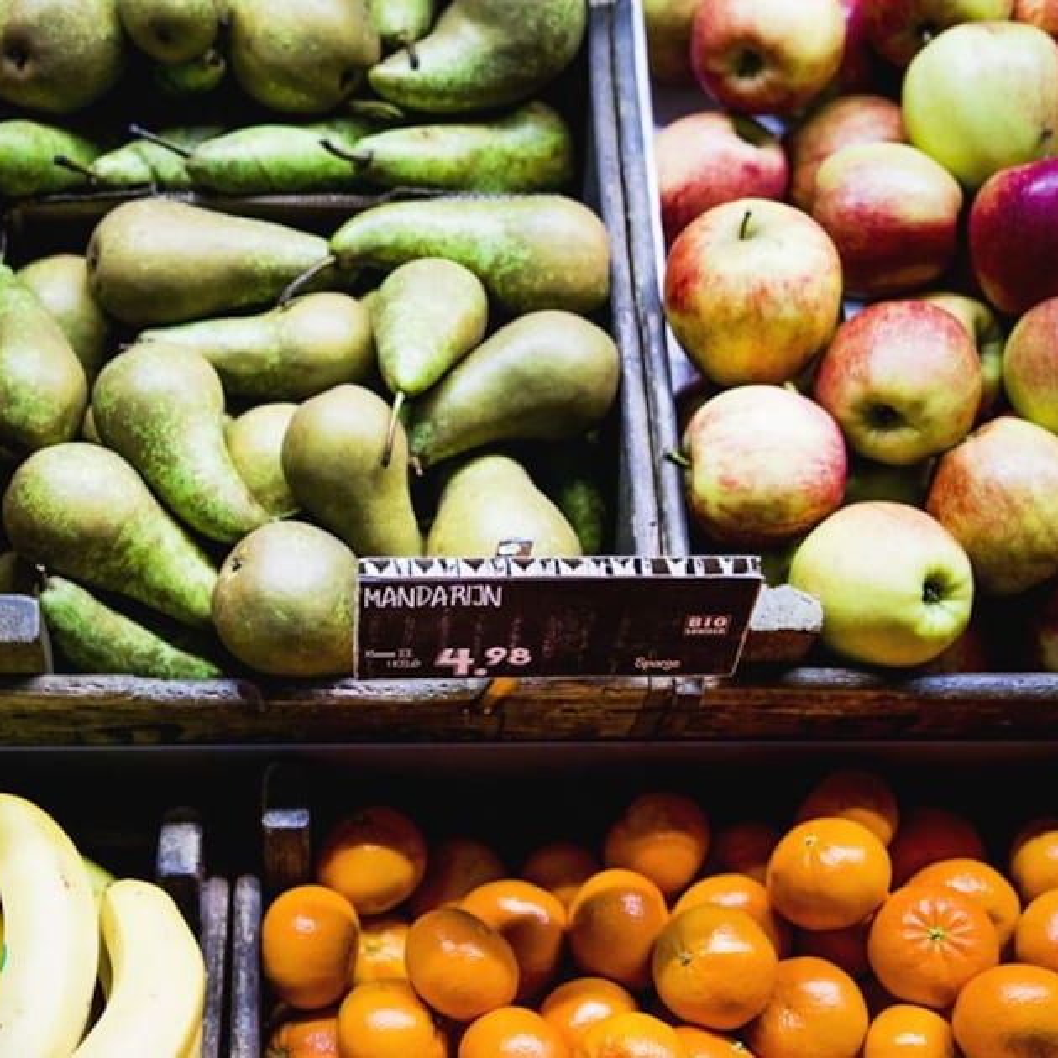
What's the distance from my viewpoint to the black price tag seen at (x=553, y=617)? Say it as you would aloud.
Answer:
seven hundred thirty-two millimetres
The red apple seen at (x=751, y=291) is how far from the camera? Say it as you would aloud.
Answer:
eight hundred thirty-three millimetres
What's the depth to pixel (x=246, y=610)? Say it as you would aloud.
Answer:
seven hundred fifty-five millimetres
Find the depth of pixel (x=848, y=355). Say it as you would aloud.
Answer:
eight hundred thirty-three millimetres
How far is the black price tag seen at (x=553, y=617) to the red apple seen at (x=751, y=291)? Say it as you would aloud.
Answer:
one hundred ninety-two millimetres
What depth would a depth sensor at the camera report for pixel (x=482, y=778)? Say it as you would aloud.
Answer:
eight hundred sixty-three millimetres
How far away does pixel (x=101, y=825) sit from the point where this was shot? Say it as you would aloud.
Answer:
eight hundred forty-one millimetres
